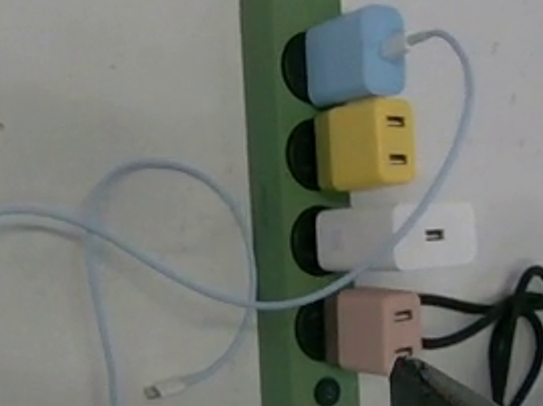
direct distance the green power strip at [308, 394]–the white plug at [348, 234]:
8.9 centimetres.
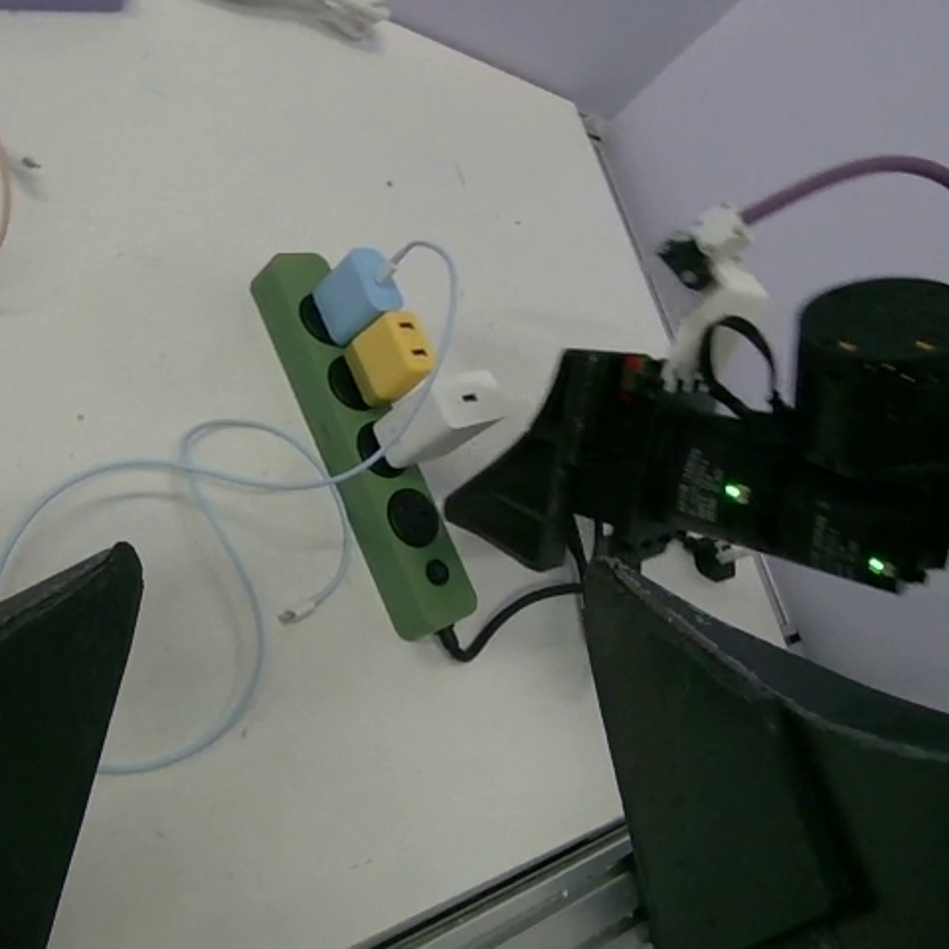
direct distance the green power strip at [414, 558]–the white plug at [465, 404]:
9.4 centimetres.
